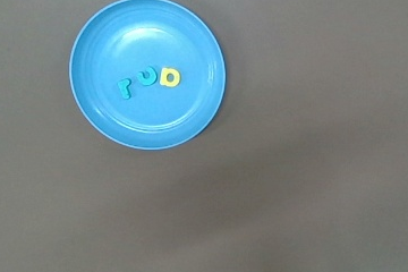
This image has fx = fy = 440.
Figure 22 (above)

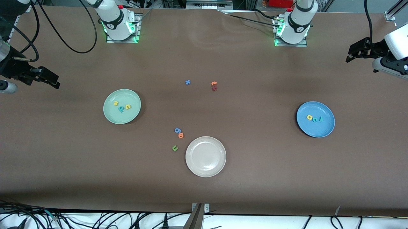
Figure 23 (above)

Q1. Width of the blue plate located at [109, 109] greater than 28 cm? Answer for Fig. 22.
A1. no

